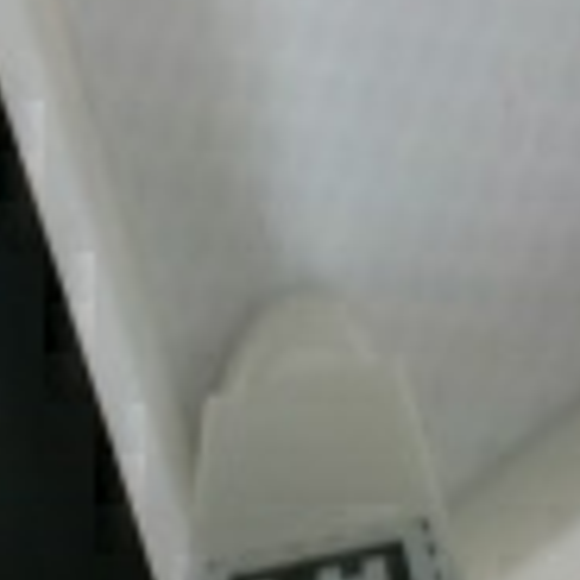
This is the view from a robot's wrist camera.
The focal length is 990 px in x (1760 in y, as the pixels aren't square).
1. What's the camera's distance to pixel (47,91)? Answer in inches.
5.8
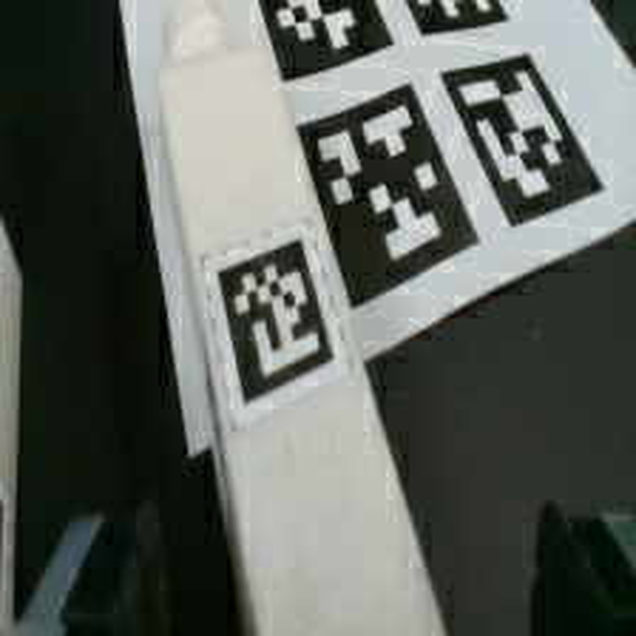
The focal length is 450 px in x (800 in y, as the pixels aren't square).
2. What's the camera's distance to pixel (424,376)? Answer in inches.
5.2
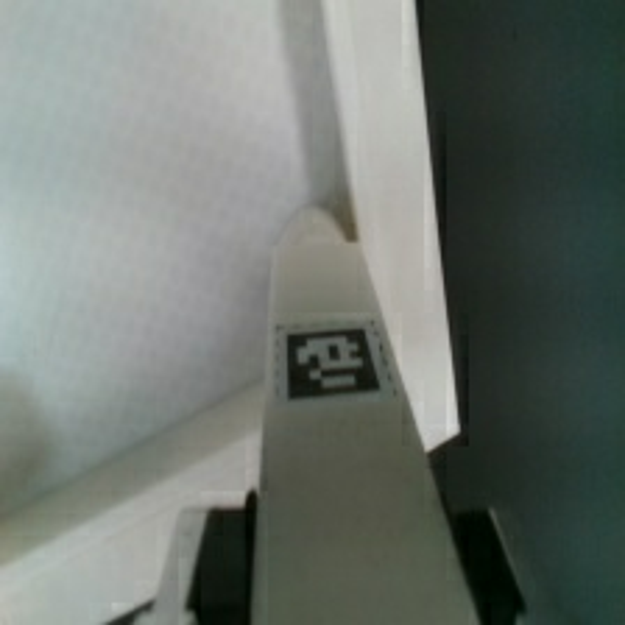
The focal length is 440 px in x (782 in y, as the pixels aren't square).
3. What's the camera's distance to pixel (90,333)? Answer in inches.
7.3
